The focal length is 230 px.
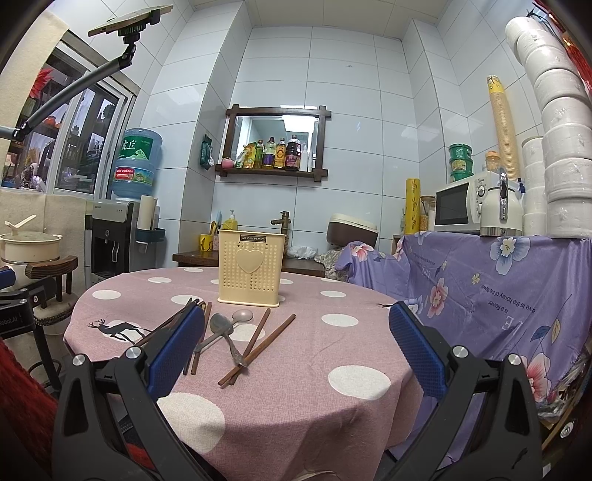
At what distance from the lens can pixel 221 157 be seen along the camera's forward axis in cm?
154.0

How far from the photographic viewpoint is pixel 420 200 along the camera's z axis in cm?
127.3

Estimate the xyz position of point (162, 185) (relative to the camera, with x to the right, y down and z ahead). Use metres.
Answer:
(-0.795, -0.314, 1.154)

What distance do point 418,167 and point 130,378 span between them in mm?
1826

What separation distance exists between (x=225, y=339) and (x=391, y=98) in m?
1.951

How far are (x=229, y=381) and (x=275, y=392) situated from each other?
5.0 centimetres

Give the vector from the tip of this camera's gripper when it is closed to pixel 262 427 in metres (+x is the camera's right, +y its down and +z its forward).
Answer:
(-0.030, 0.121, 0.011)

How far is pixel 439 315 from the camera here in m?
0.698

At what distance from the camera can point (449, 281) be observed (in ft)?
2.340

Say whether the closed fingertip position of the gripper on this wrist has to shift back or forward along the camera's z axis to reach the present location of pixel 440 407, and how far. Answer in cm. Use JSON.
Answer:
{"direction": "back", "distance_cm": 8.8}

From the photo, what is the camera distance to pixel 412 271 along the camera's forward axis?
3.525ft

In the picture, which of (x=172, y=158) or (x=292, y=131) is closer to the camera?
(x=172, y=158)

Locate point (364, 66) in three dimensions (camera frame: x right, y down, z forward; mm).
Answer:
(579, -1481, 1474)

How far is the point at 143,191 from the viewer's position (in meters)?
1.028

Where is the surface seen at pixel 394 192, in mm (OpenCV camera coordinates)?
(698, -331, 1496)

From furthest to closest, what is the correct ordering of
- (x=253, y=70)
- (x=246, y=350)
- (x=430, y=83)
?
(x=253, y=70)
(x=430, y=83)
(x=246, y=350)

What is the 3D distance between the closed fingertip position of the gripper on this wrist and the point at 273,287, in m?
0.354

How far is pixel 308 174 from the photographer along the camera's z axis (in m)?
1.456

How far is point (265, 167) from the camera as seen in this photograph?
4.751 feet

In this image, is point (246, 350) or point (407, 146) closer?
point (246, 350)

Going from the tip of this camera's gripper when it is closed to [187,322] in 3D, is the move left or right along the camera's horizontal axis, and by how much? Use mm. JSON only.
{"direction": "left", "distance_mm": 50}

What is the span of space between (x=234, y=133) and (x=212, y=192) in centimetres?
48.0

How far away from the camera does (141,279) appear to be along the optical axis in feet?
1.709

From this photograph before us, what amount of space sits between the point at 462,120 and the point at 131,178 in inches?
80.58

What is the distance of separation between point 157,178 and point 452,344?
1.637 m

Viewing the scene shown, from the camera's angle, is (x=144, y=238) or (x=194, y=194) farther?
(x=194, y=194)

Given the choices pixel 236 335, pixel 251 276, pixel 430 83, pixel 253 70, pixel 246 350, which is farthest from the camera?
pixel 253 70
